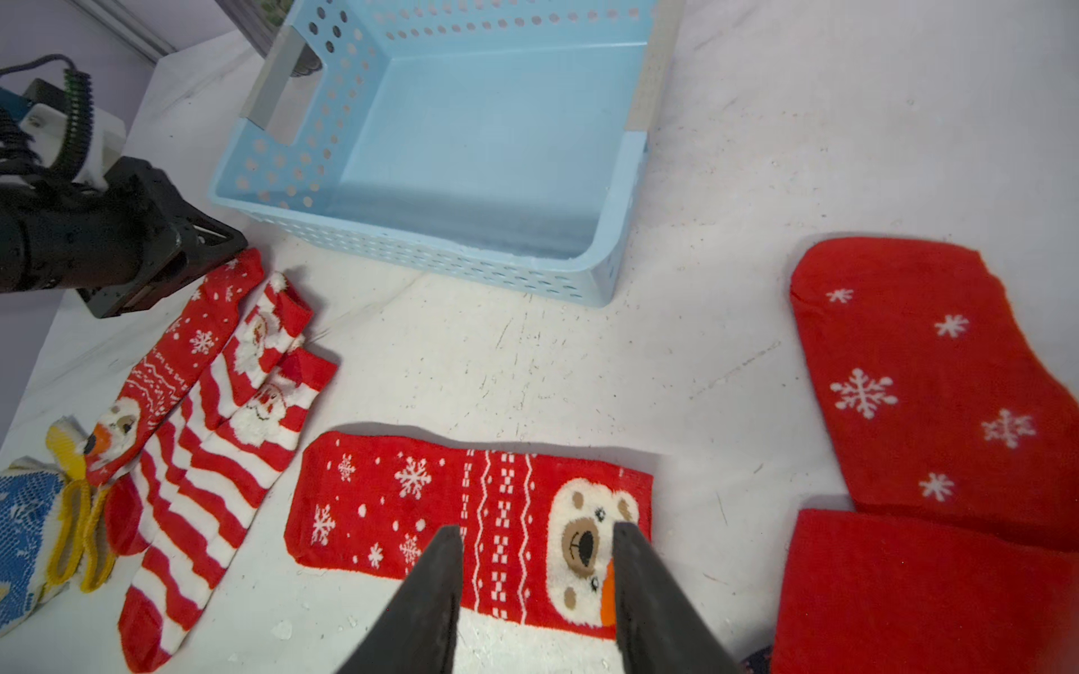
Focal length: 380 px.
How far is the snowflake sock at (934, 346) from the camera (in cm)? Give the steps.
Physical size ≈ 12.6 cm
Edge pixels: (934, 242), (934, 519)
Size in pixels = 519 - 242 = 277 px
Distance from the camera = focal length * physical size / size in pixels = 380 * 12.6 / 277 = 17.3 cm
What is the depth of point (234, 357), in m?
0.328
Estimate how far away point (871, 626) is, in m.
0.154
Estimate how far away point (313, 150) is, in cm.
32.2
